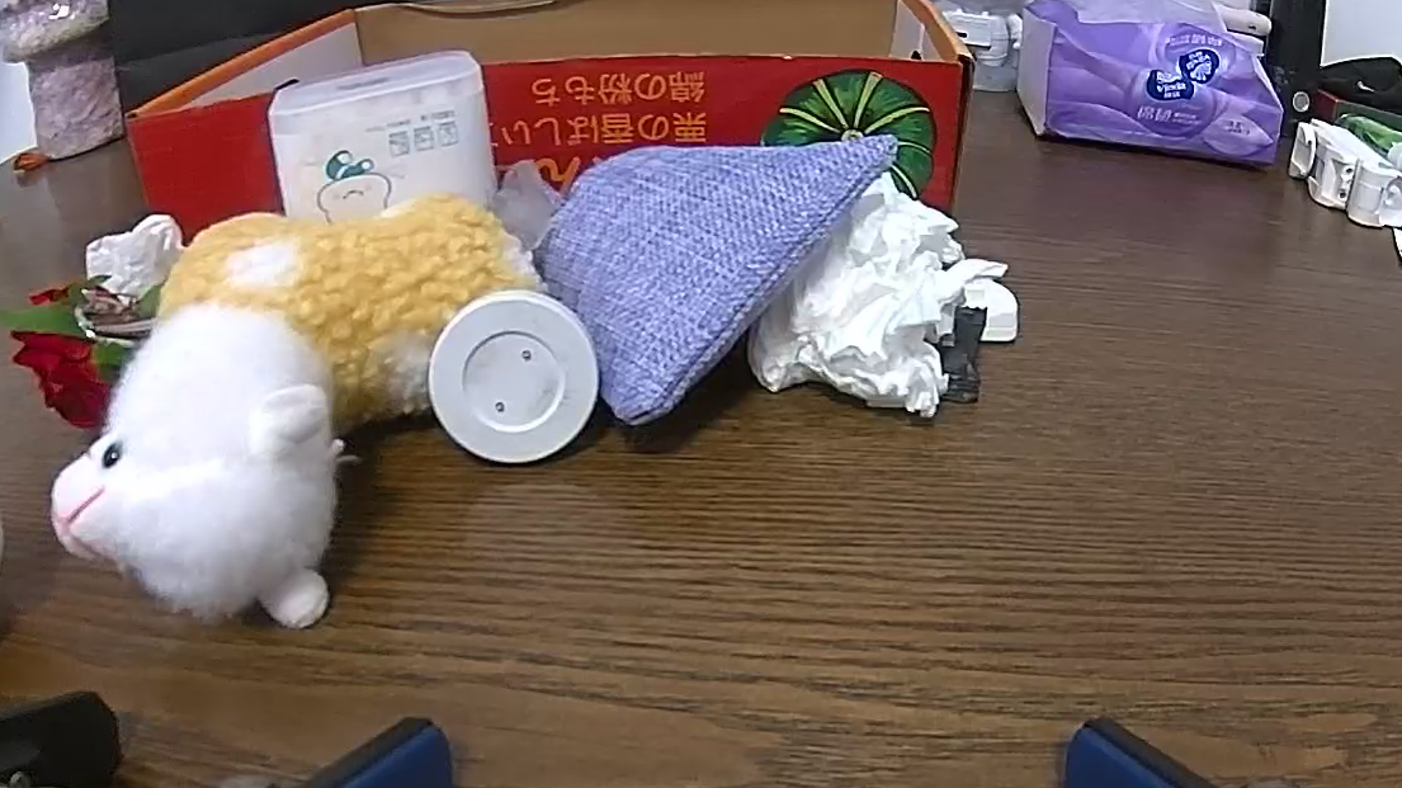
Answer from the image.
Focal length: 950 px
Input: At which pixel can you see a tissue pack, and how far away, in centimetres?
Output: [1155, 72], 42.1cm
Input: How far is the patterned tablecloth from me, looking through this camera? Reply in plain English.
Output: I don't see a patterned tablecloth.
Input: Find a white square tub and give the pixel.
Output: [381, 130]
